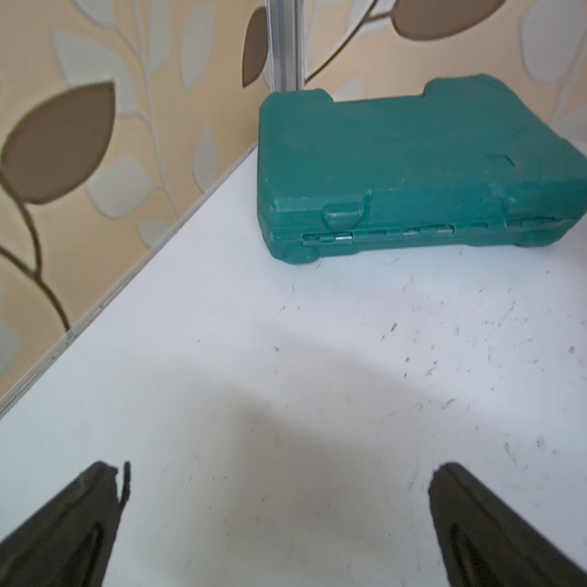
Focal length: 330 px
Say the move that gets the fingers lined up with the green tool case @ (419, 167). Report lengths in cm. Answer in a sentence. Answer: To point right at the green tool case, I need to shift 10 centimeters right and 6 centimeters up.
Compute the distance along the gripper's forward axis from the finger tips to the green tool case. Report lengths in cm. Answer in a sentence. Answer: The remaining forward travel before the fingers are even with the green tool case is 19 centimeters.
